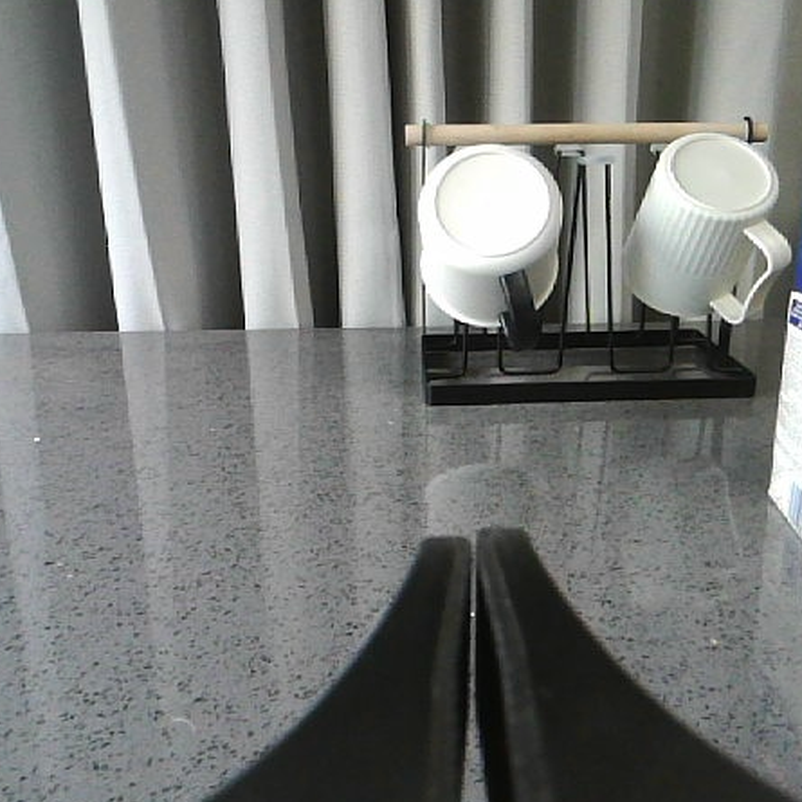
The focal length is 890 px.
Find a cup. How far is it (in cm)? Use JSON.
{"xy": [700, 227], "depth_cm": 53.4}
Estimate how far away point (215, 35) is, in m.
0.737
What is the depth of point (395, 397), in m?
0.599
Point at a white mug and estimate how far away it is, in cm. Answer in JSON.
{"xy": [487, 200], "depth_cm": 52.0}
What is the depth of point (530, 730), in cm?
7.0
